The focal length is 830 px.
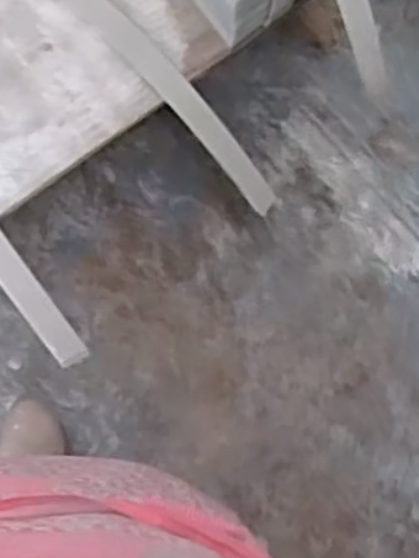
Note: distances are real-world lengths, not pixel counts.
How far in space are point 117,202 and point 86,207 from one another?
0.046 m

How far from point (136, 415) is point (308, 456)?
0.860 feet

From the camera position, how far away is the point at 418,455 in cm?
122.5

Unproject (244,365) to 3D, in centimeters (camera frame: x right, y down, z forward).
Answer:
(5.2, 13.0, 122.2)

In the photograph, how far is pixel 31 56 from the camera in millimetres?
1022

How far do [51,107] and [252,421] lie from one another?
0.516m

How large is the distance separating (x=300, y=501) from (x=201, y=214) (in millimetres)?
451

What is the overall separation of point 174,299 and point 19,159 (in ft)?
1.122

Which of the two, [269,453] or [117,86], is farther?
[269,453]

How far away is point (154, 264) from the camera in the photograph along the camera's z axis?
1237mm

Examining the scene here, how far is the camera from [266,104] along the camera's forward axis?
51.11 inches

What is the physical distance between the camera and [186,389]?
47.15 inches

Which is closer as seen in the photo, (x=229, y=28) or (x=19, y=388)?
(x=229, y=28)

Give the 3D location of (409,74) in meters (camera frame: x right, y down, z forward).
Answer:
(0.313, -0.315, 1.322)

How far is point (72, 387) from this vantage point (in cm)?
119.7

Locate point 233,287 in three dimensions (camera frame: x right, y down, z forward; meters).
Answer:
(0.036, 0.015, 1.247)

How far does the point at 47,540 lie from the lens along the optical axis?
0.370m

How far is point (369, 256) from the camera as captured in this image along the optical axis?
1.277m

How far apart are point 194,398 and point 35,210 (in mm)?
360

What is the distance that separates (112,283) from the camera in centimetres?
125.9
